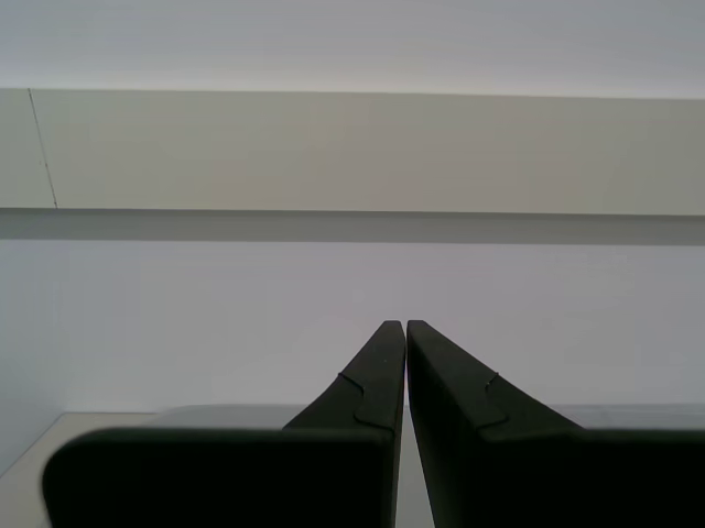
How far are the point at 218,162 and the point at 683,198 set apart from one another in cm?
48.8

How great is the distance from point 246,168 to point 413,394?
37.8cm

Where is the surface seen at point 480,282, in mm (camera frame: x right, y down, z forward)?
(149, 18, 548)

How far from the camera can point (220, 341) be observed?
56.8cm

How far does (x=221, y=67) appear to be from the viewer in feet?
1.422

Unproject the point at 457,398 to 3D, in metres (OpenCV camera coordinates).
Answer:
(0.014, 0.020, 0.065)

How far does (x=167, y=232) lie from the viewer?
0.507 metres

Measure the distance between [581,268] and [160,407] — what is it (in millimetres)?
594

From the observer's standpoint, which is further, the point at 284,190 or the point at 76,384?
the point at 76,384

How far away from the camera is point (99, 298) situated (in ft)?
1.760

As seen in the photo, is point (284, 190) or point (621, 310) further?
point (621, 310)

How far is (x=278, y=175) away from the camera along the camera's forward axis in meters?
0.429

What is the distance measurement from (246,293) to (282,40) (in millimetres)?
291

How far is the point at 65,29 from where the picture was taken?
0.419 m

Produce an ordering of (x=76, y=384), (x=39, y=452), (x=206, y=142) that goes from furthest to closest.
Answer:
(x=76, y=384)
(x=39, y=452)
(x=206, y=142)

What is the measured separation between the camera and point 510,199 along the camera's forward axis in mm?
453

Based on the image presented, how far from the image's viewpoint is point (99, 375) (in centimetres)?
57.6

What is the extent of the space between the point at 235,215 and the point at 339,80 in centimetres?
19.0

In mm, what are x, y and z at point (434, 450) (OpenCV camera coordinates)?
(13, 33, 77)

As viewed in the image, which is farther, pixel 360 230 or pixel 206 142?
pixel 360 230

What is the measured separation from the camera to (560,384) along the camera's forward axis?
60.9 cm

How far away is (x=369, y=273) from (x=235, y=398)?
0.264m

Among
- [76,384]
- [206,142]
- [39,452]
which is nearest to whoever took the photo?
[206,142]
